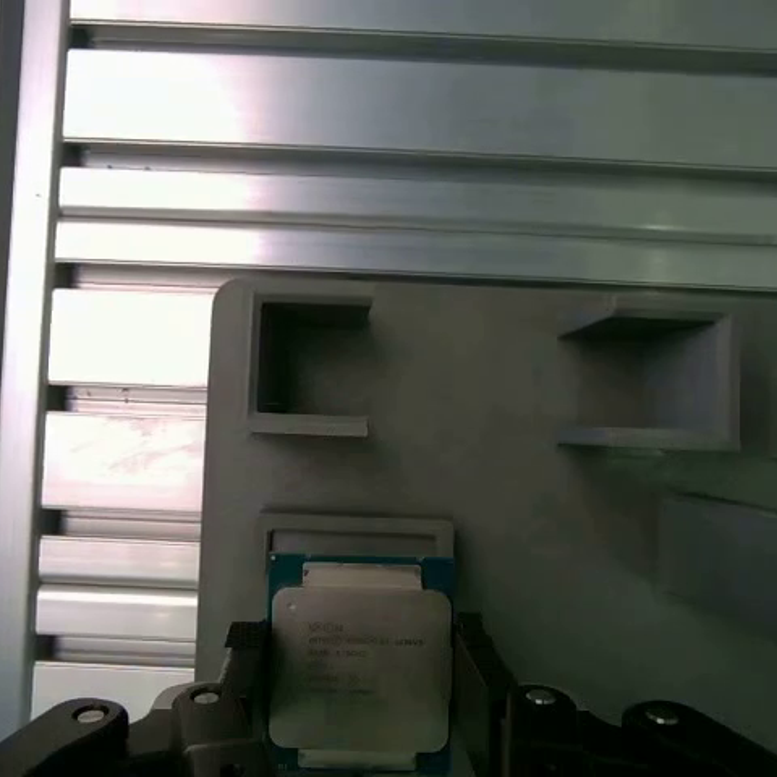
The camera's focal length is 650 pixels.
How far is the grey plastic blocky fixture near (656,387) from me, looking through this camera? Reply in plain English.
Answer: The z-distance from the camera to the grey plastic blocky fixture near (656,387) is 19.0 centimeters.
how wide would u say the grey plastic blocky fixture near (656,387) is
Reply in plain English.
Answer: Width-wise, the grey plastic blocky fixture near (656,387) comes in at 4.6 centimeters.
